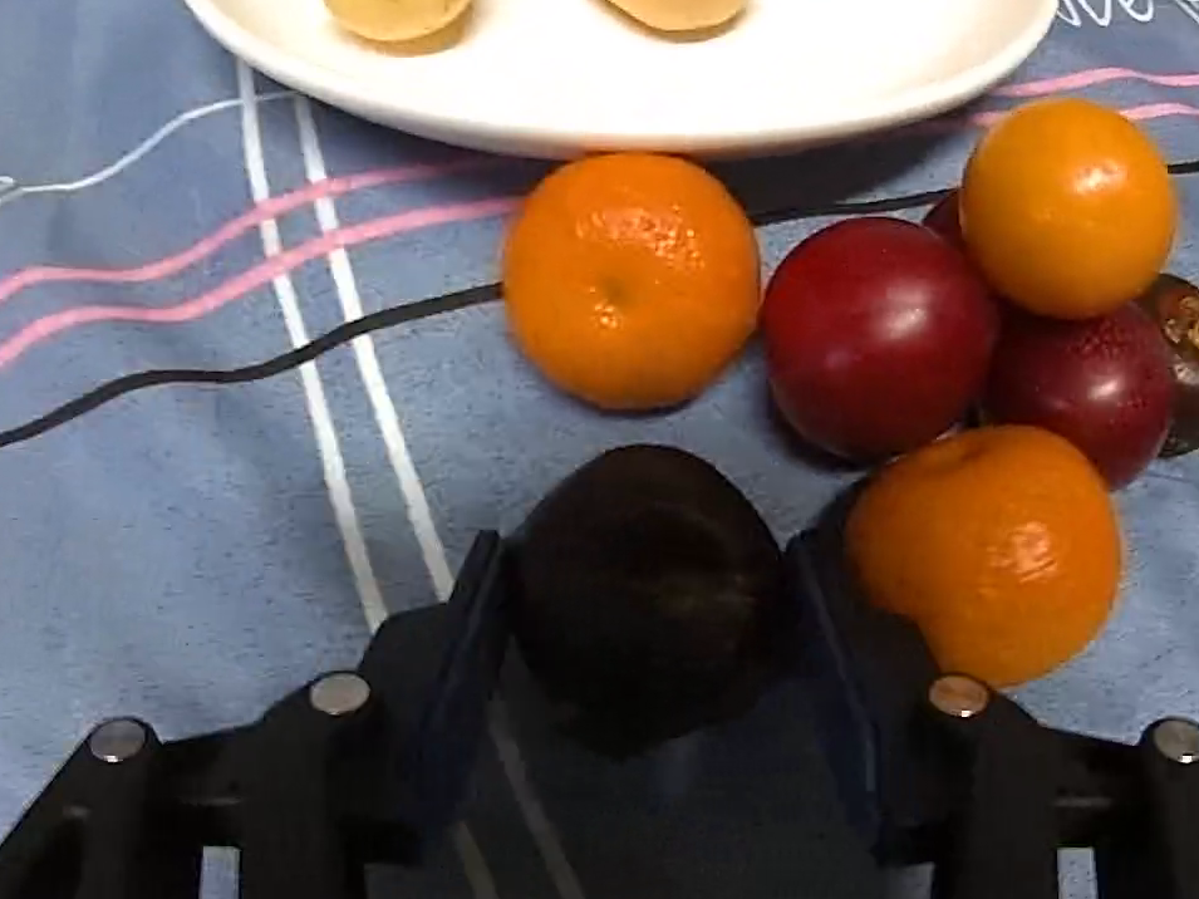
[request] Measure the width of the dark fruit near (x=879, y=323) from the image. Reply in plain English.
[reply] The width of the dark fruit near (x=879, y=323) is 4.0 centimeters.
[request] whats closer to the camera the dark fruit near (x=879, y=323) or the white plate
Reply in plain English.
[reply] Between the white plate and the dark fruit near (x=879, y=323), the nearer to the camera turns out to be the dark fruit.
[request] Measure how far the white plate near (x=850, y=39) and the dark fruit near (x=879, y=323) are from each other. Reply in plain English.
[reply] The segment joining the white plate near (x=850, y=39) and the dark fruit near (x=879, y=323) has a length of 10.4 centimeters.
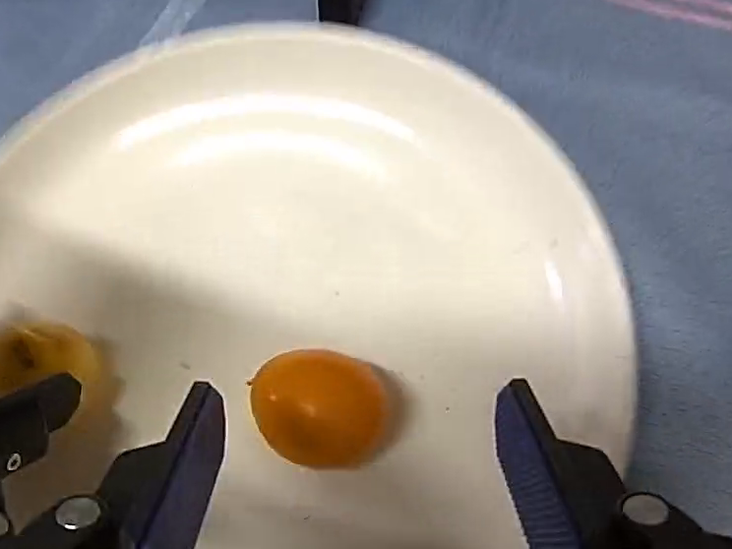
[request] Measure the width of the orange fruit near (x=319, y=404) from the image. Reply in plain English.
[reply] The width of the orange fruit near (x=319, y=404) is 3.9 centimeters.
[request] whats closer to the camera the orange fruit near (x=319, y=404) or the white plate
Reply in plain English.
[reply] Between the white plate and the orange fruit near (x=319, y=404), the nearer to the camera turns out to be the orange fruit.
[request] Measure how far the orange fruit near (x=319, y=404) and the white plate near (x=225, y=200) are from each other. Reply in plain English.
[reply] The segment joining the orange fruit near (x=319, y=404) and the white plate near (x=225, y=200) has a length of 9.9 centimeters.
